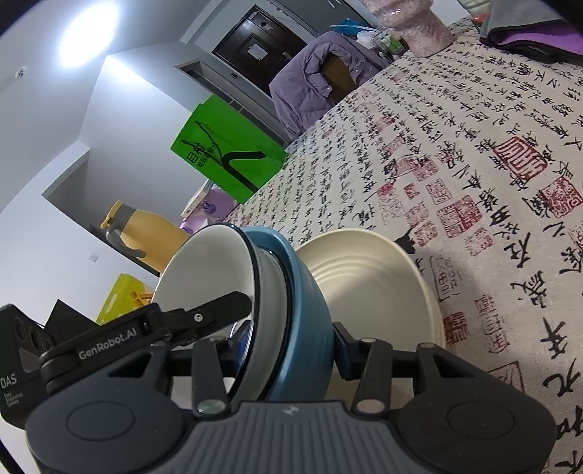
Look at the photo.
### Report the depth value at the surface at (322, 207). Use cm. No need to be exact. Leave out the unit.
38

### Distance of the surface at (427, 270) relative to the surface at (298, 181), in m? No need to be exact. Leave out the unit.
0.38

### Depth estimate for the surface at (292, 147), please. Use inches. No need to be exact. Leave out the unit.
28

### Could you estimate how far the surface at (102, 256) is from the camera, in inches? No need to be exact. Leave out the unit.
98

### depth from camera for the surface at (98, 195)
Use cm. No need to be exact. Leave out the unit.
333

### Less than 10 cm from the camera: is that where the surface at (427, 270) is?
No

